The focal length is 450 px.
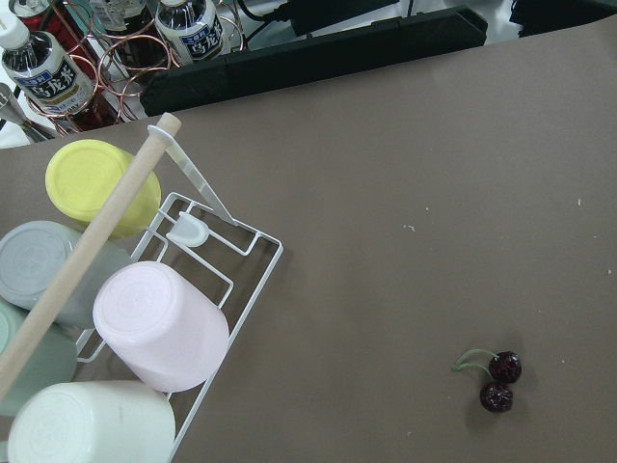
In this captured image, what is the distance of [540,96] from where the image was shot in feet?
1.547

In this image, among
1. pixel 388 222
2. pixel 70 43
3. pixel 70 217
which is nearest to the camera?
pixel 70 217

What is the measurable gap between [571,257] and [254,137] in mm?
332

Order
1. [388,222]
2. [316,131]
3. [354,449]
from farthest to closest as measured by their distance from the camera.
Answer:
[316,131] > [388,222] > [354,449]

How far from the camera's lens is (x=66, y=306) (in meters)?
0.300

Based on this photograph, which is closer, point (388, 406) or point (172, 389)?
point (172, 389)

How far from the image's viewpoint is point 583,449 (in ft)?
1.191

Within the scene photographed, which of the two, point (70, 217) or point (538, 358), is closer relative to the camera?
point (70, 217)

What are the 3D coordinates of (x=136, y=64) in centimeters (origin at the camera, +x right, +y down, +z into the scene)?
(-22.6, -22.3, 58.8)

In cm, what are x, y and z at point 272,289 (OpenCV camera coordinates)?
(-3.5, 5.3, 42.4)

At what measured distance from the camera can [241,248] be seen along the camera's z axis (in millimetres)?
440

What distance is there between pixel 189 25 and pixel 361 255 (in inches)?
11.25

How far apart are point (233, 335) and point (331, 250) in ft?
0.395

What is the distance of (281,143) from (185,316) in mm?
253

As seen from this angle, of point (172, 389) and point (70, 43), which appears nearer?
point (172, 389)

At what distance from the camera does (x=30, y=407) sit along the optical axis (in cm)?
25.4

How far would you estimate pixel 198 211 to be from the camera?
1.497ft

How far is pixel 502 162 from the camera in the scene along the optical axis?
45.0 cm

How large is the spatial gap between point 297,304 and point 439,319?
0.424 feet

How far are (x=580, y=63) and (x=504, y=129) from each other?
0.121 m

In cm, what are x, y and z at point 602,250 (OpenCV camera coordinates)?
(27.2, 1.5, 41.5)

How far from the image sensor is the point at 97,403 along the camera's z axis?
0.258 metres

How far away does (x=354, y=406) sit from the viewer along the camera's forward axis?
386mm
